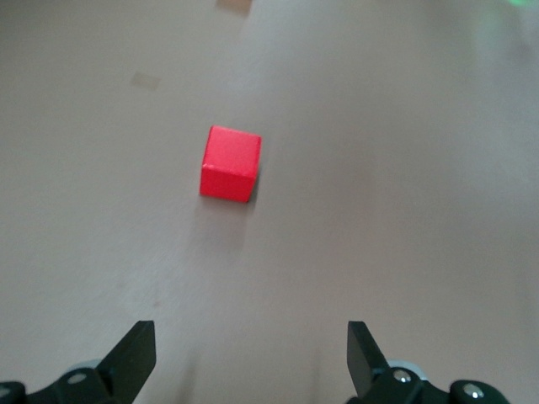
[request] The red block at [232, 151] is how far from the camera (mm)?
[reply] 294 mm
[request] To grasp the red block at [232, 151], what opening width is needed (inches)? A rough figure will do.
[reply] 2 in
